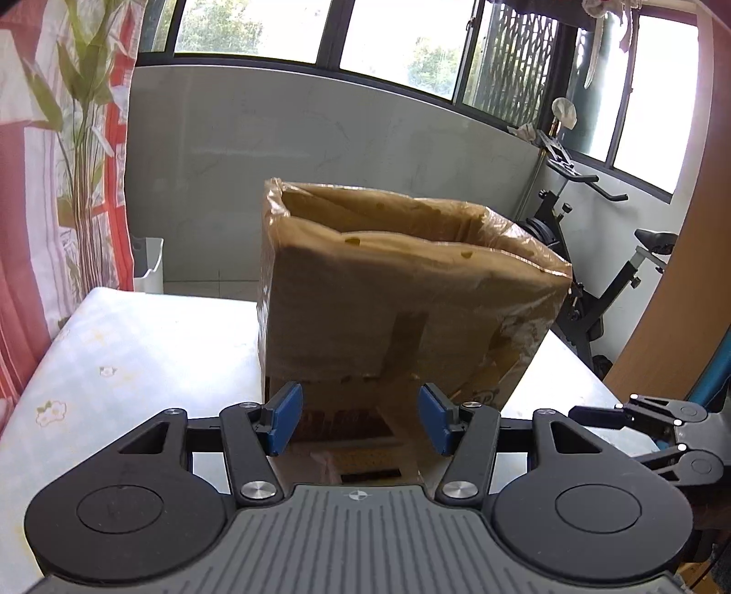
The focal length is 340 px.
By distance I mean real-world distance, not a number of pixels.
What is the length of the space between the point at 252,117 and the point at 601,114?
77.25 inches

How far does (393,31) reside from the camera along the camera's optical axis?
49.86 inches

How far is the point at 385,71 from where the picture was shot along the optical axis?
1384 mm

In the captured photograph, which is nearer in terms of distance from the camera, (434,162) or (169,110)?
(169,110)

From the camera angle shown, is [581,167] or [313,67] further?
[581,167]

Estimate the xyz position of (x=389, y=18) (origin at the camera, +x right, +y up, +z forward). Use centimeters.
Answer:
(15.1, 142.8, 121.6)

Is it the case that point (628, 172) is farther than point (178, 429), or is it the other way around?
point (628, 172)

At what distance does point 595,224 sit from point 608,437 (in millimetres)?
1551

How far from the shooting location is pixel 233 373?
398mm

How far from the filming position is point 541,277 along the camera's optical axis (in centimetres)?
28.0

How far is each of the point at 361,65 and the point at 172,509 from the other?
1.765 meters

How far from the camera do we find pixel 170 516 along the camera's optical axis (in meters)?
0.047

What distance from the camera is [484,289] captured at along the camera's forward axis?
269 millimetres

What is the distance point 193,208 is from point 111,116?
879 mm

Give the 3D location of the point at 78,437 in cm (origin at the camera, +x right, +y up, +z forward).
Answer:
(-29.3, -13.4, 24.8)

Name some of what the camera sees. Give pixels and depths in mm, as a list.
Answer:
- counter [137, 347]: 390 mm
- plastic-lined brown cardboard box [402, 293]: 254 mm
- flat brown snack packets [346, 423]: 330 mm

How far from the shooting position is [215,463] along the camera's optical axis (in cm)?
27.8

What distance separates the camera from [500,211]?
74.69 inches
